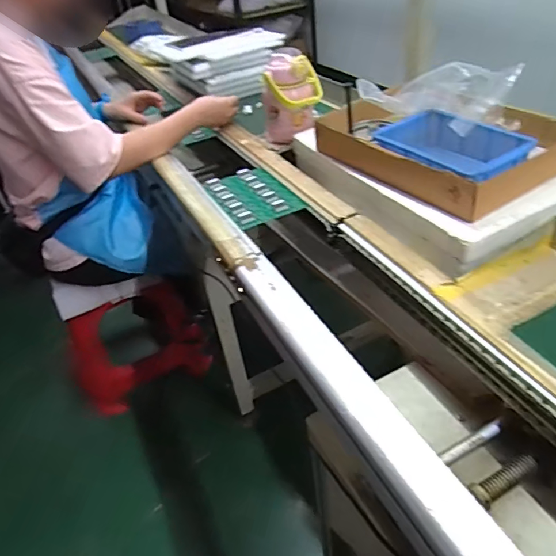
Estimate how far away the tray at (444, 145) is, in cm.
67.1
